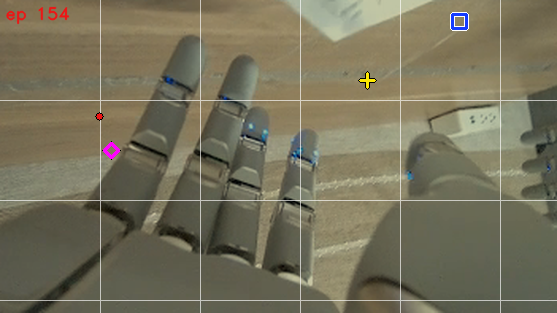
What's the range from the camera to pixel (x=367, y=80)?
It's roughly 42.0 centimetres from the lens.
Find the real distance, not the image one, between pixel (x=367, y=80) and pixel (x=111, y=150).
It comes to 33.9 centimetres.
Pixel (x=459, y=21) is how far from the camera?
Looks like 31.1 centimetres.
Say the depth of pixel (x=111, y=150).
46.1 centimetres.
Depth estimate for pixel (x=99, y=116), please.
The depth is 33.6 centimetres.
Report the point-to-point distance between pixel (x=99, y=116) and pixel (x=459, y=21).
My estimate is 33.6 centimetres.
